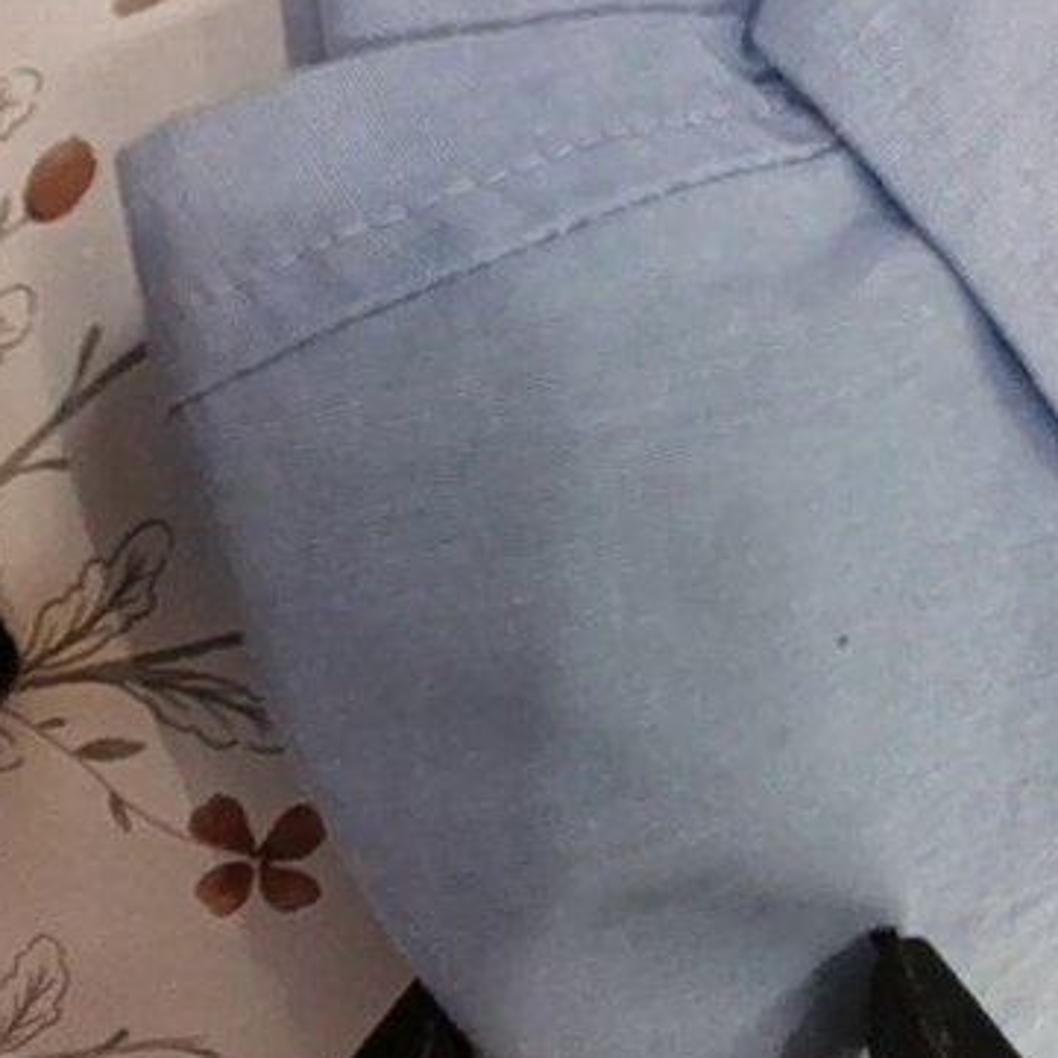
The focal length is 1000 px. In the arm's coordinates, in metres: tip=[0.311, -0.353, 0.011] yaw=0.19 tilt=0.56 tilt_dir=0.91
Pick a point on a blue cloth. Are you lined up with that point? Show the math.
Blue cloth: at (851, 423)
Spot straight below the gripper: (685, 981)
Offset right in the image ≈ 0.007 m
Offset up in the image ≈ 0.057 m
Image right, in the arm's axes = (cos(yaw), sin(yaw)) = (cos(0.19), sin(0.19)) = (0.982, 0.189)
Image up, in the arm's axes = (-sin(yaw), cos(yaw)) = (-0.189, 0.982)
Move = offset right × image right + offset up × image up = 0.007 × (0.982, 0.189) + 0.057 × (-0.189, 0.982) = (-0.004, 0.057) m
Target = tip + move = (0.311, -0.353) + (-0.004, 0.057) = (0.307, -0.296) m
Length of the move = √((-0.004)² + 0.057²) = 0.057 m
Lined up (within 0.02 m)? 0.057 ≥ 0.02, so no
